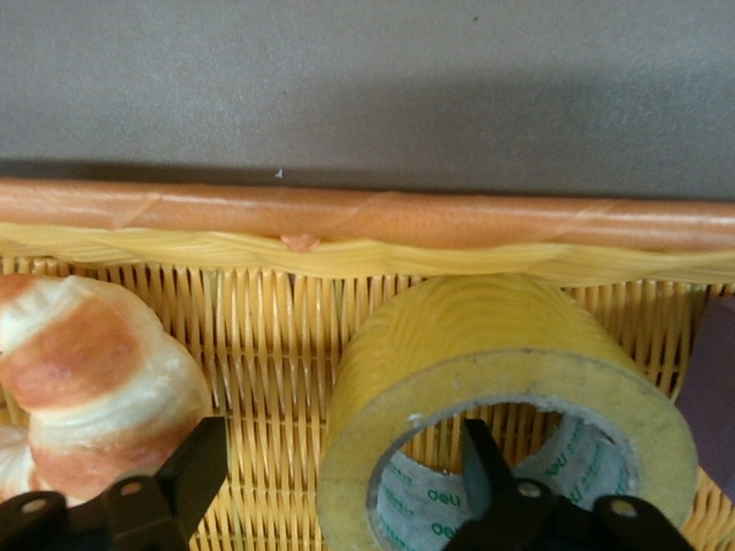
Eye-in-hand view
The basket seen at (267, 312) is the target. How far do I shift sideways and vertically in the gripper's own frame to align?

0.029 m left, 0.049 m up

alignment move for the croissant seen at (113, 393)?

0.067 m left, 0.031 m up

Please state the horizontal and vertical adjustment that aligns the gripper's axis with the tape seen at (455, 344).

0.032 m right, 0.049 m up

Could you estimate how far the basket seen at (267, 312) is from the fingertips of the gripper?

about 0.058 m

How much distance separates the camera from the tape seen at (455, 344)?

about 0.116 m

